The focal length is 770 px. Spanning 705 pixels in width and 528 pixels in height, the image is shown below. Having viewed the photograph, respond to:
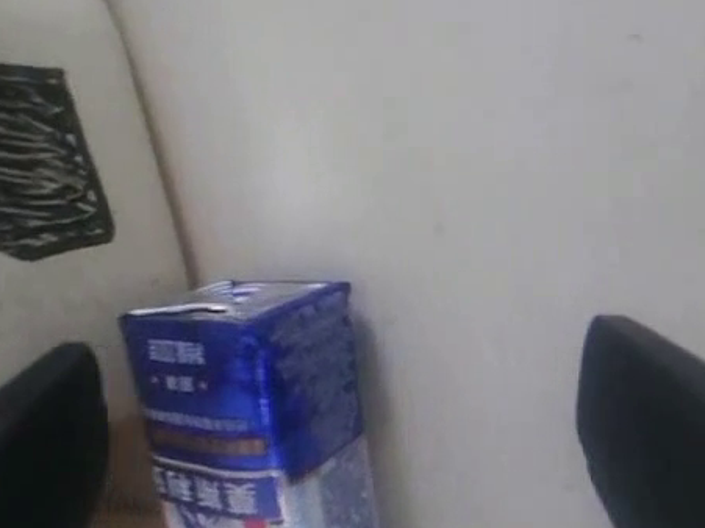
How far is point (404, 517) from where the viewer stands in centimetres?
20.3

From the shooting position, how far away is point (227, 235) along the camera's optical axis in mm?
223

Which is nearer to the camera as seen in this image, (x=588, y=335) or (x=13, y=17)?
(x=588, y=335)

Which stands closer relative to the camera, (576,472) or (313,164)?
(576,472)

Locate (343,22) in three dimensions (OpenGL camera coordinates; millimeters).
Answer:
(-2, 59, -187)

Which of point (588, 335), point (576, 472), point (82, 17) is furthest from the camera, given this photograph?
point (82, 17)

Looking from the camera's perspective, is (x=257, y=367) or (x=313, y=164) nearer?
(x=257, y=367)

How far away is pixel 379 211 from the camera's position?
0.191 meters

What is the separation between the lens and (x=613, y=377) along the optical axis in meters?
0.114

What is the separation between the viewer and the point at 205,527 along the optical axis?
0.181m

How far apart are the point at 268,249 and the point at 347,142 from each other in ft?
0.136

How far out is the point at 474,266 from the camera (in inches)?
6.99

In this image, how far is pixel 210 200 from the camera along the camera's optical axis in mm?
225

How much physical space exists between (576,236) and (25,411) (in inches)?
4.41

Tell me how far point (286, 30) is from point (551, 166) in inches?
3.11

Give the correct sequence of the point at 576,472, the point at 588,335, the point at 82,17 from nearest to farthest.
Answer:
the point at 576,472, the point at 588,335, the point at 82,17

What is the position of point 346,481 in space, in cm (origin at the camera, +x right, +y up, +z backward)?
(-0.2, -5.2, -18.5)

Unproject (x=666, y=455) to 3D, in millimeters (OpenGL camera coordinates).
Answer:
(34, -21, -86)

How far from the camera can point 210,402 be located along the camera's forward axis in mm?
174

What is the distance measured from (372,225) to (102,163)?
0.247ft

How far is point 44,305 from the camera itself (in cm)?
18.6

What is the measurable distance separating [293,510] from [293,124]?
0.096m

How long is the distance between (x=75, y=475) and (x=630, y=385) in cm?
7.6
